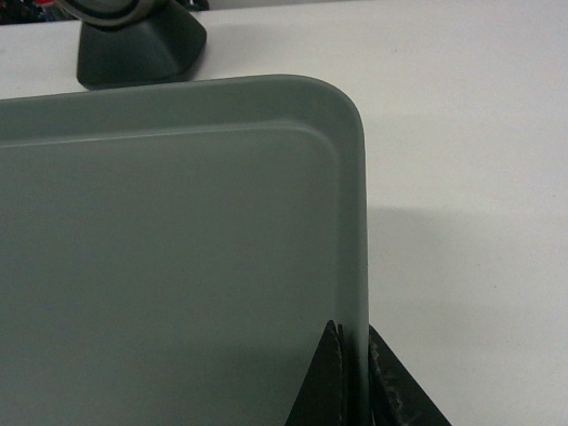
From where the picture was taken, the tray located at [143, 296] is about 12.4 cm away.
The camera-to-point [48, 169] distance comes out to 17.4 cm.
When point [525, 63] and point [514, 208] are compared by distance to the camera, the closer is point [514, 208].
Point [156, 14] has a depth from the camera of 34.7 cm.
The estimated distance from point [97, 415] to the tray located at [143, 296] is 3.3 cm.
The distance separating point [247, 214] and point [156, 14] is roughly 27.3 cm.
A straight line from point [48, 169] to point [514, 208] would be 22.7 cm long.
